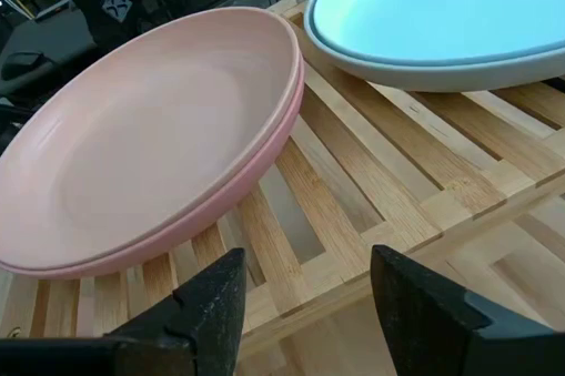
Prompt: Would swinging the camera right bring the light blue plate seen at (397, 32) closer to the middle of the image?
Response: yes

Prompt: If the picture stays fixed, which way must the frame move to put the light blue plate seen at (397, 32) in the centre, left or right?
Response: right

